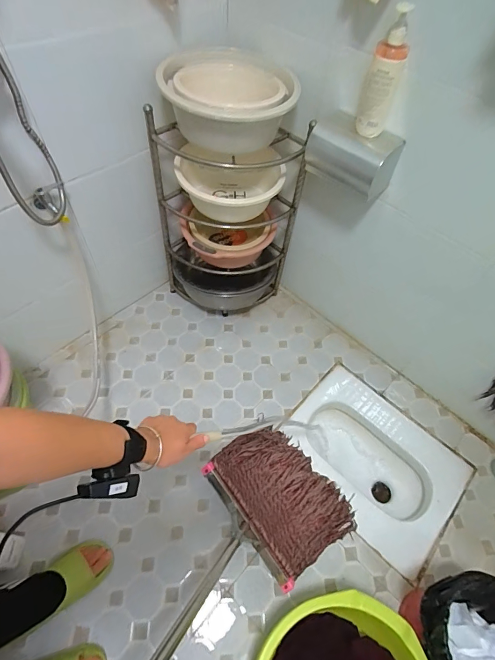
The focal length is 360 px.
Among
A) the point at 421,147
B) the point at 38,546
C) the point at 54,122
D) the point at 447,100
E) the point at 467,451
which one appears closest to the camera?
the point at 447,100

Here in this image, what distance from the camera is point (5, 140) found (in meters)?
0.80

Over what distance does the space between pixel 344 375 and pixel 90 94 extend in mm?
1219

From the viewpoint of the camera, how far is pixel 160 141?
37.63 inches

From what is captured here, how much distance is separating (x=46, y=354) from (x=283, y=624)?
3.531 ft

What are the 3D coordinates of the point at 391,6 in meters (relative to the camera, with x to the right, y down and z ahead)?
(0.293, -0.656, 0.715)

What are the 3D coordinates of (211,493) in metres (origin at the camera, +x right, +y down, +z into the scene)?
(-0.108, 0.492, 1.081)

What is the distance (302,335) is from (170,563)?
869 millimetres

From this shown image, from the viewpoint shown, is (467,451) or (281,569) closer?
(281,569)

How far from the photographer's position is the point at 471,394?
1194 millimetres

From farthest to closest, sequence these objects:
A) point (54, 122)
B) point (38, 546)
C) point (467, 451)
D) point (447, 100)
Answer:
point (467, 451) → point (54, 122) → point (38, 546) → point (447, 100)

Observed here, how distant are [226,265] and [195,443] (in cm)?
79.7

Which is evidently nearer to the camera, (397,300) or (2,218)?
(2,218)

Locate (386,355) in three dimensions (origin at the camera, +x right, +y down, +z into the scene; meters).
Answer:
(0.543, 0.098, 1.384)

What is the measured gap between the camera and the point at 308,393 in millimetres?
1299

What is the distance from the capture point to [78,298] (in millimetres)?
1231

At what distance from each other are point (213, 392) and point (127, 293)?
1.840 feet

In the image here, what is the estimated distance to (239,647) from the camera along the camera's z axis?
880 millimetres

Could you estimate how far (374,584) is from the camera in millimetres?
967

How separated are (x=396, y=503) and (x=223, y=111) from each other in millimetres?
1286

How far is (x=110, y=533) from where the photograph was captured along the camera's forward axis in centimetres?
100.0

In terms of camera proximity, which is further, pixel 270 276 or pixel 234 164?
pixel 270 276

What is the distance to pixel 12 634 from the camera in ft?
2.39
